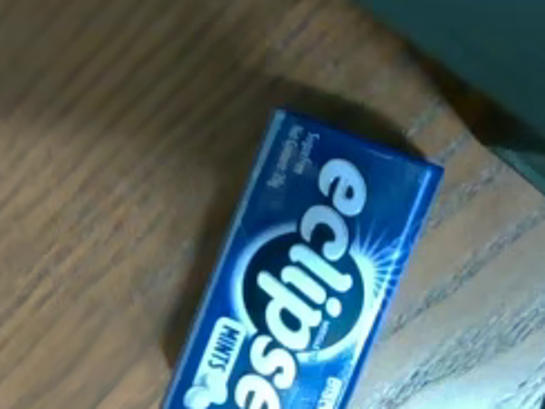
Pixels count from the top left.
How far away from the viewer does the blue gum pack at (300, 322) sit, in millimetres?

164 mm

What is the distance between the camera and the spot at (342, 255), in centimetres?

16.2 cm

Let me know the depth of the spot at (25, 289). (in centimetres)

19.5 cm

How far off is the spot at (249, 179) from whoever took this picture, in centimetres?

16.4 cm

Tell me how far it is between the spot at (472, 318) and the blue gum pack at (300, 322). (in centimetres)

4.6 cm

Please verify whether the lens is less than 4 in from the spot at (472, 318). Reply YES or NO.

NO

